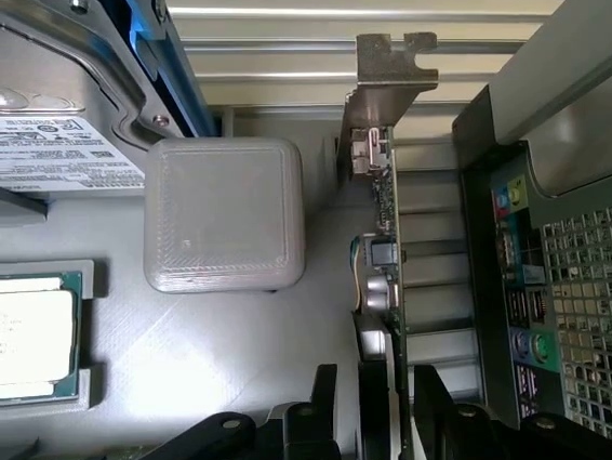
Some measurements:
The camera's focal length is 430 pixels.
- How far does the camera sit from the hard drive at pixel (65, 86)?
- 99 mm
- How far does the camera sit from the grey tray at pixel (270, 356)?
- 204 mm
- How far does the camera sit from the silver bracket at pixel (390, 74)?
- 97 mm
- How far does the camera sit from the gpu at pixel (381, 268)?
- 143 mm
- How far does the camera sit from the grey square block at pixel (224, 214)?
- 74 mm
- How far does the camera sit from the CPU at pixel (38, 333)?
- 178 mm
